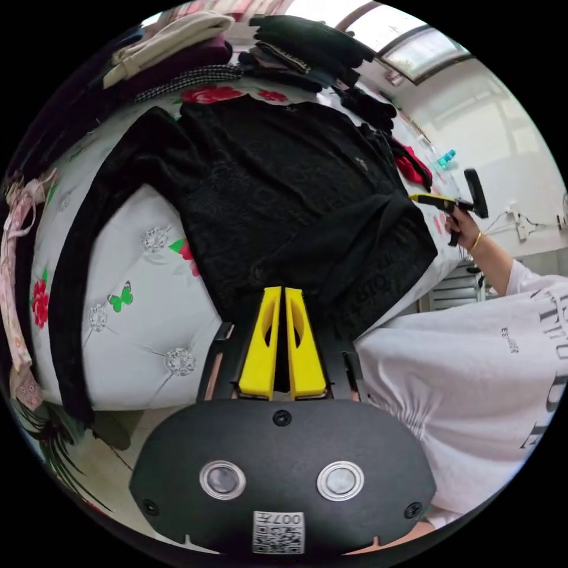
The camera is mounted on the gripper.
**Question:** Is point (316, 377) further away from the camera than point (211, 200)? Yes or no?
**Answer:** no

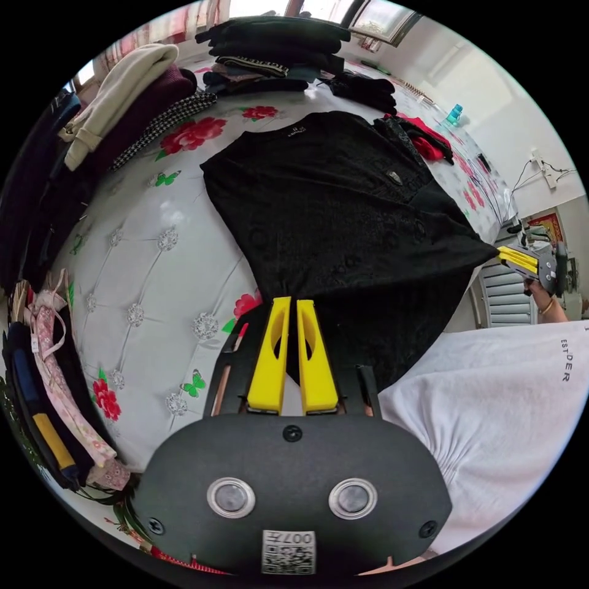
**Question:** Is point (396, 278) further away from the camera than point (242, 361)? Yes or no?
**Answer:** yes

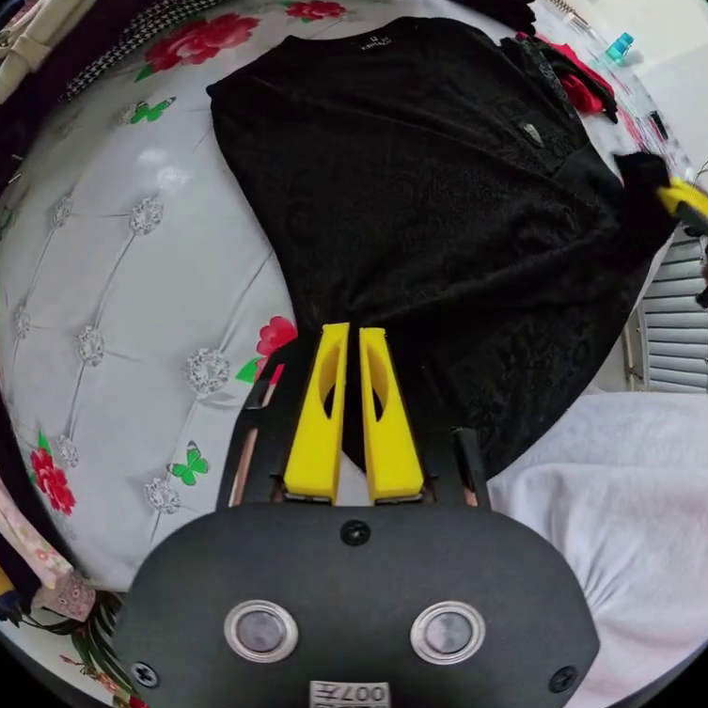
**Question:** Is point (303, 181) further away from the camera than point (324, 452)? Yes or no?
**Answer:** yes

